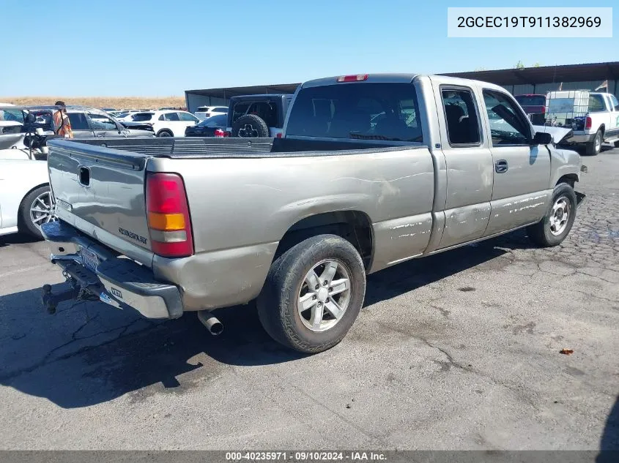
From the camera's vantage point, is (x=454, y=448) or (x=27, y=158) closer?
(x=454, y=448)

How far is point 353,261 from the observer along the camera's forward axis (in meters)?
3.76

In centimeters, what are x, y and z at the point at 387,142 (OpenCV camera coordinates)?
(67, -78, 448)

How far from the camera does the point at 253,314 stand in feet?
14.8

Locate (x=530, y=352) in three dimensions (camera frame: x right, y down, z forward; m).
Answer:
(1.62, 0.89, 3.77)

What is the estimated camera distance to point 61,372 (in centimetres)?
351

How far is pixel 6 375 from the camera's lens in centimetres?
348

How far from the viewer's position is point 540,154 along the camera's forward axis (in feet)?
18.1

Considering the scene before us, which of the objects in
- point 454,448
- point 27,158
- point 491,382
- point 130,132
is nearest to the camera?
point 454,448

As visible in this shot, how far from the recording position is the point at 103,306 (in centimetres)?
459

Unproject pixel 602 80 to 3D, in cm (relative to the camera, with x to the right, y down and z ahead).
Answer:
(1443, -747, 2541)

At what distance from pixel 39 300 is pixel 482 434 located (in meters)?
3.96

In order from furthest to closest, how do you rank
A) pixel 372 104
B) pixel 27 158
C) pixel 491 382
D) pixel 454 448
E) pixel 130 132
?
pixel 130 132 > pixel 27 158 > pixel 372 104 > pixel 491 382 > pixel 454 448

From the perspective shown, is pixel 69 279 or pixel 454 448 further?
pixel 69 279

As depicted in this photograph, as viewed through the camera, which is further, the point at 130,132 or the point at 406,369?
the point at 130,132

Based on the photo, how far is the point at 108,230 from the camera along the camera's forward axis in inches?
134

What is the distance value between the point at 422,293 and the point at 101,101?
3150 inches

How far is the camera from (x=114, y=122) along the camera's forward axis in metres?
13.9

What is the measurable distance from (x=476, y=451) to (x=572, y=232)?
5.38 m

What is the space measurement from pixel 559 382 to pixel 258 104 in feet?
30.8

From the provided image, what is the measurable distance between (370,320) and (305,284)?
1.01 m

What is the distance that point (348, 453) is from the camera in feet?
8.87

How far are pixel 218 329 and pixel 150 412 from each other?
0.62 m
